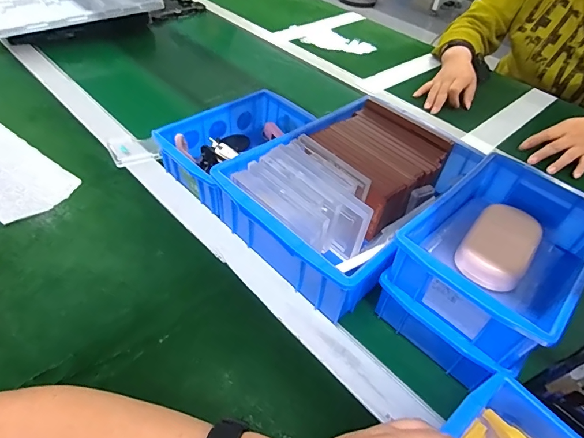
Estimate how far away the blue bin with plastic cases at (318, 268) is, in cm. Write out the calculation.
Endpoints: (464, 146), (322, 315)
Actual size ≈ 26.6 cm
Size in pixels = √((464 − 322)² + (315 − 146)²) = 221 px
Focal length ≈ 390 px
Distance = focal length × actual size / size in pixels = 390 × 26.6 / 221 = 46.9 cm
